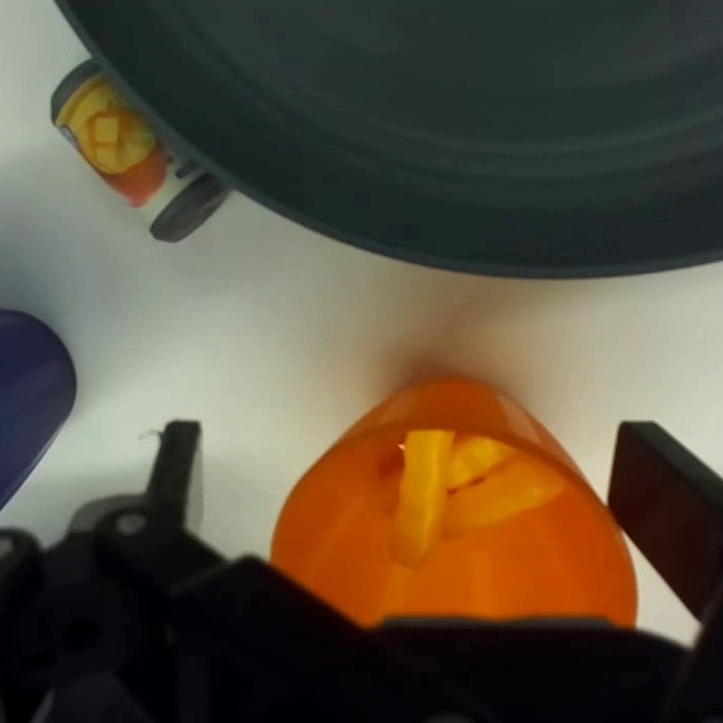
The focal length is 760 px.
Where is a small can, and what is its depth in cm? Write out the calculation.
Location: (168, 188)
Opposite edges: (58, 86), (202, 223)
Size in pixels = √((202 − 58)² + (223 − 86)²) = 199 px
True size ≈ 5.7 cm
Depth = focal length × true size ÷ size in pixels = 760 × 5.7 ÷ 199 = 21.8 cm
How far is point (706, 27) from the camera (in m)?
0.176
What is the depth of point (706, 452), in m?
0.223
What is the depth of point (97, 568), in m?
0.112
